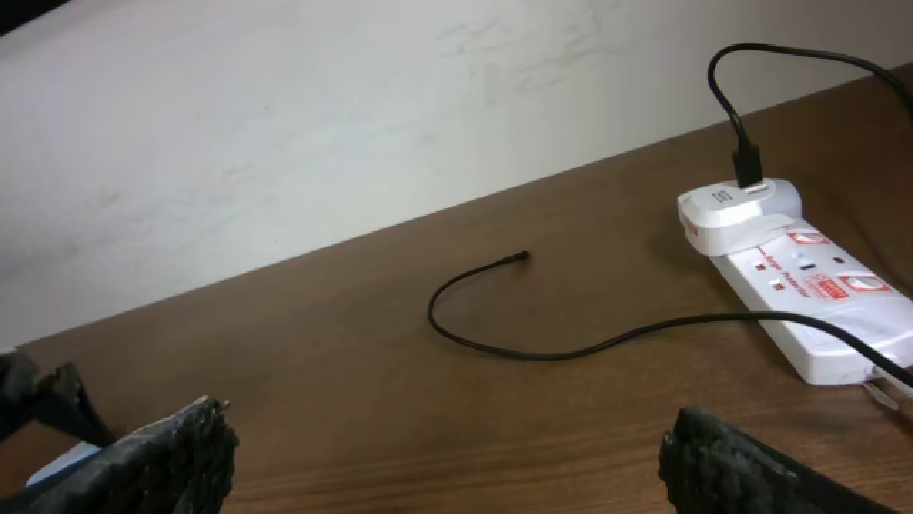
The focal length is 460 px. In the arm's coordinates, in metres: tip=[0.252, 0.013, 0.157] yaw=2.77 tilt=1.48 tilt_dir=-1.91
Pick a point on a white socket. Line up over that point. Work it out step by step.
White socket: pixel (799, 279)
Spot straight below the gripper: below the image
Gap right in the image: about 0.172 m
Gap up in the image: about 0.173 m
Image right, in the arm's axes = (cos(yaw), sin(yaw)) = (cos(2.77), sin(2.77)) = (-0.932, 0.363)
Image up, in the arm's axes = (-sin(yaw), cos(yaw)) = (-0.363, -0.932)
Move = gap right * image right + gap up * image up = 0.172 * (-0.932, 0.363) + 0.173 * (-0.363, -0.932) = (-0.223, -0.099) m
Target = tip + move = (0.252, 0.013) + (-0.223, -0.099) = (0.029, -0.086) m
Distance to move = sqrt((-0.223)^2 + (-0.099)^2) = 0.244 m
Lined up already (within 0.02 m)? 0.244 >= 0.02, so no
